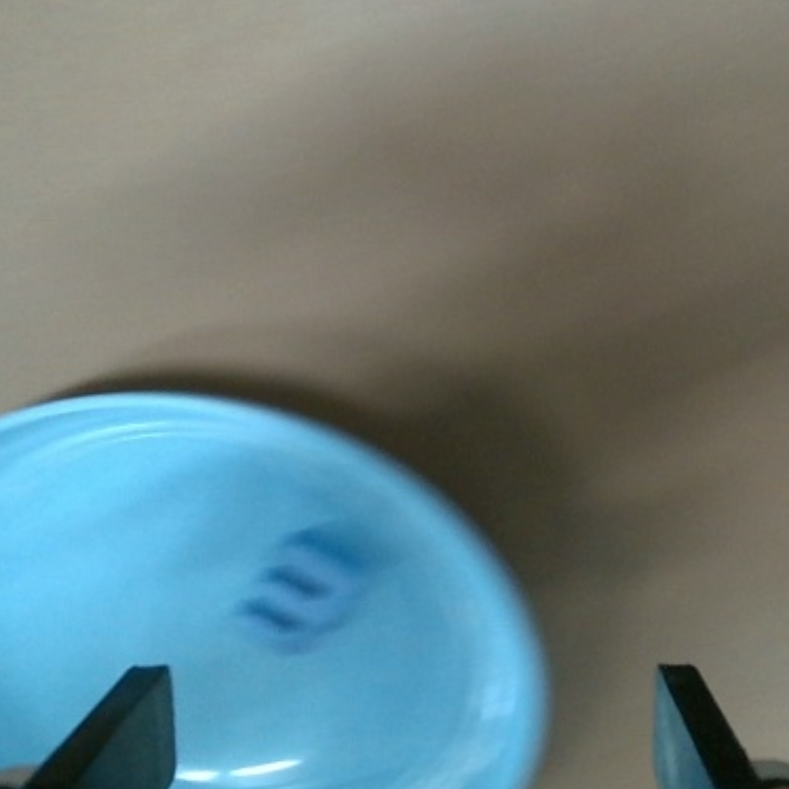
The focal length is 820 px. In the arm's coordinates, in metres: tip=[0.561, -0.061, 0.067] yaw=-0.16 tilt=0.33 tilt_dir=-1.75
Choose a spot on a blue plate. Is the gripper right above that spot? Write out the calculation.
Blue plate: at (342, 629)
Where the gripper would land: (429, 522)
Offset right in the image ≈ -0.028 m
Offset up in the image ≈ -0.042 m
Image right, in the arm's axes = (cos(yaw), sin(yaw)) = (cos(-0.16), sin(-0.16)) = (0.987, -0.159)
Image up, in the arm's axes = (-sin(yaw), cos(yaw)) = (0.159, 0.987)
Move = offset right * image right + offset up * image up = -0.028 * (0.987, -0.159) + (-0.042) * (0.159, 0.987) = (-0.034, -0.037) m
Goal = tip + move = (0.561, -0.061) + (-0.034, -0.037) = (0.527, -0.098) m
Length of the move = sqrt((-0.034)^2 + (-0.037)^2) = 0.050 m
Lined up (within 0.02 m)? 0.050 >= 0.02, so no
